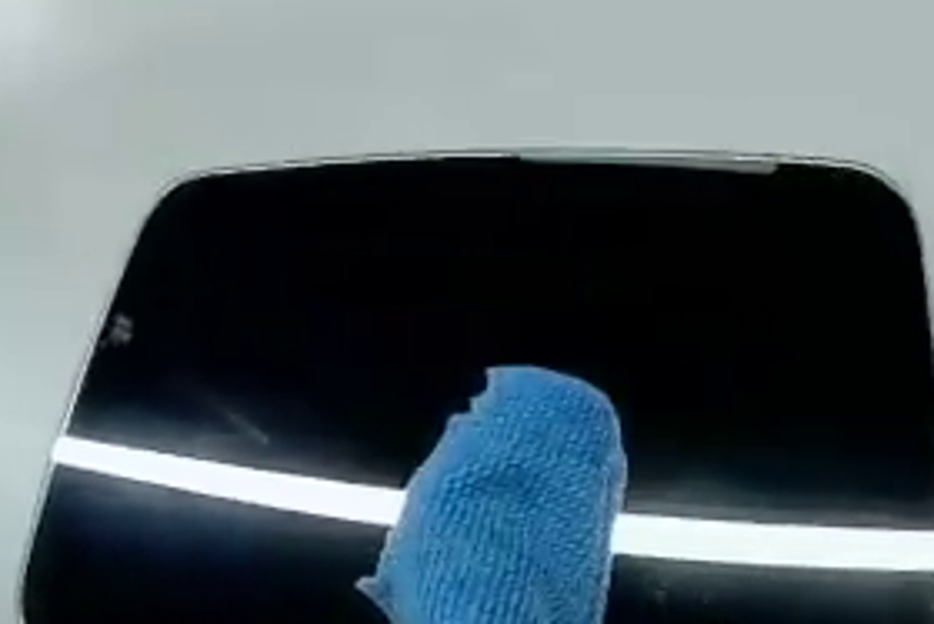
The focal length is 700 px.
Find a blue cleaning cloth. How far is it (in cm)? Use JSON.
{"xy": [492, 578], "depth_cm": 10.1}
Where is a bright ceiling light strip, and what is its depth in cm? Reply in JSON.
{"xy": [675, 538], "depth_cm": 12.9}
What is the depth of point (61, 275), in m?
0.223
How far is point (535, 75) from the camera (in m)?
0.196
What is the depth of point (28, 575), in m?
0.172
